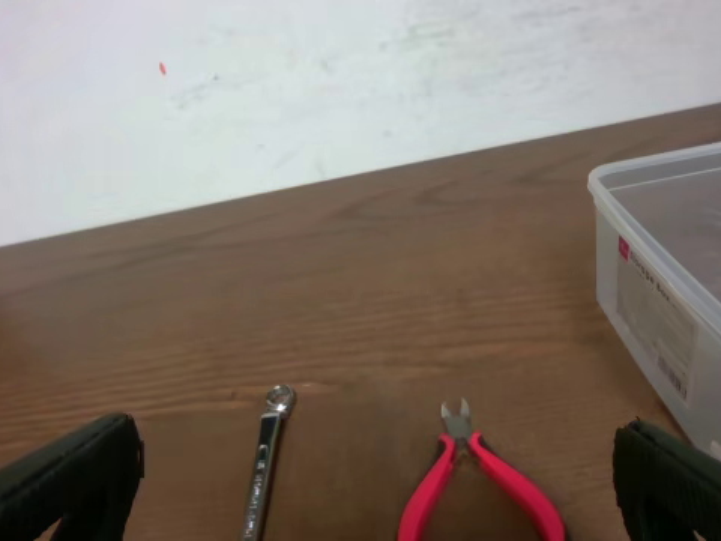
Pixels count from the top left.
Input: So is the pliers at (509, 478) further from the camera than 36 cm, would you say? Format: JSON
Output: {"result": false}
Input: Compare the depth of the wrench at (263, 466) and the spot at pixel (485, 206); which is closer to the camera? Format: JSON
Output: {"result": "wrench at (263, 466)"}
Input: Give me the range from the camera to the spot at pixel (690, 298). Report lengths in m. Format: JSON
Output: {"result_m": 0.201}
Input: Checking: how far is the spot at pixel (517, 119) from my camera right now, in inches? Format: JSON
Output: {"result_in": 23.3}
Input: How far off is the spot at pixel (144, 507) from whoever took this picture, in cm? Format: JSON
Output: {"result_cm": 28.9}
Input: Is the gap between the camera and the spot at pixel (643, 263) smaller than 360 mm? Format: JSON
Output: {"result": true}
